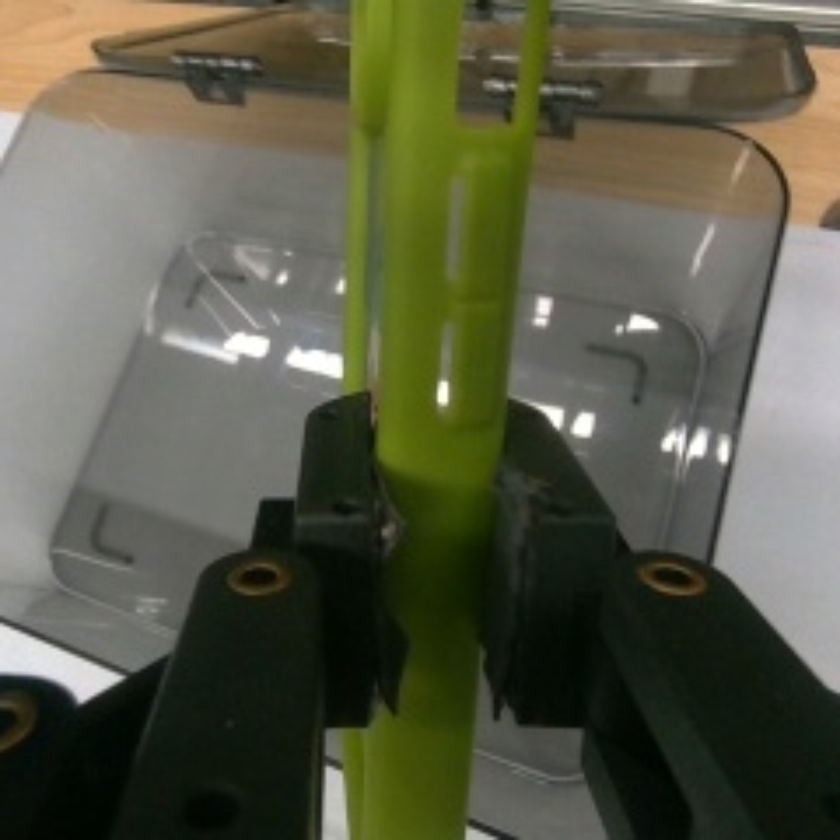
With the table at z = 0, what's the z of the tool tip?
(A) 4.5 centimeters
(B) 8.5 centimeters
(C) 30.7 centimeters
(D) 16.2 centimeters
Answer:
D
